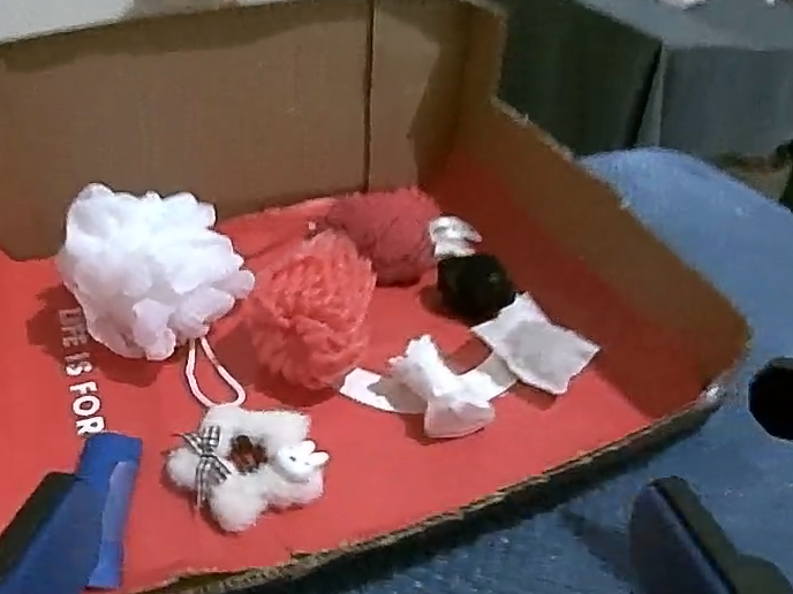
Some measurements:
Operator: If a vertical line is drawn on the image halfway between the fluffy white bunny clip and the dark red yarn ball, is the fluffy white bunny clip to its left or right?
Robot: left
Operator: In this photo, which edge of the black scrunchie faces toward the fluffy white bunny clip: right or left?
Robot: left
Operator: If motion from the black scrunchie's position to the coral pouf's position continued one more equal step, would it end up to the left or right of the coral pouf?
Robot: left
